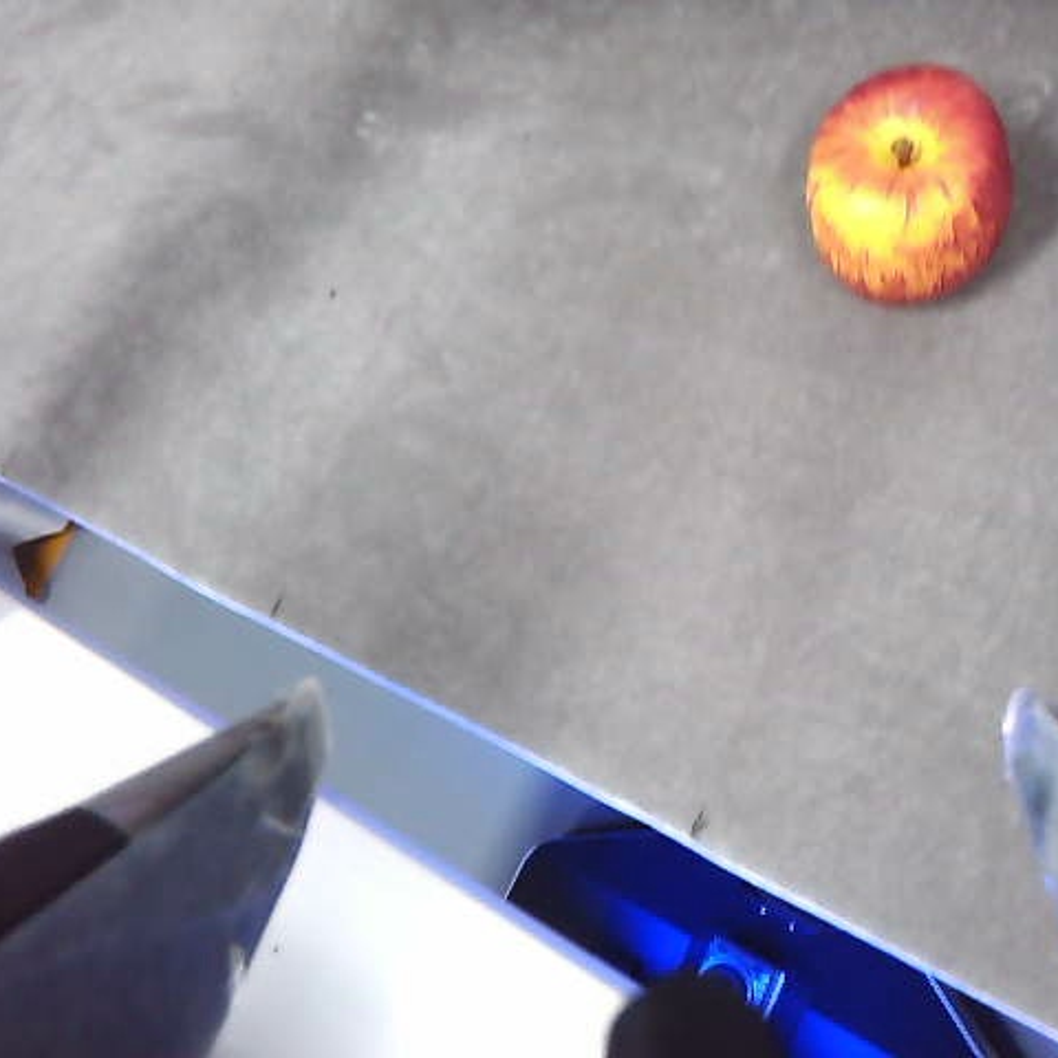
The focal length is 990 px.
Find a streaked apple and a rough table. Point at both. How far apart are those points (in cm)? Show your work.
Streaked apple: pixel (911, 181), depth: about 31.9 cm
Rough table: pixel (505, 397), depth: about 42.9 cm
Gap across the image: about 15.8 cm
Depth gap = 42.9 - 31.9 = 11.0 cm
Distance = sqrt(gap across the image^2 + depth gap^2) = sqrt(15.8^2 + 11.0^2) = 19.3 cm
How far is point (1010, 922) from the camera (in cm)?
29.6
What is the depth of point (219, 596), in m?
0.45
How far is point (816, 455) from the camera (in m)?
0.37
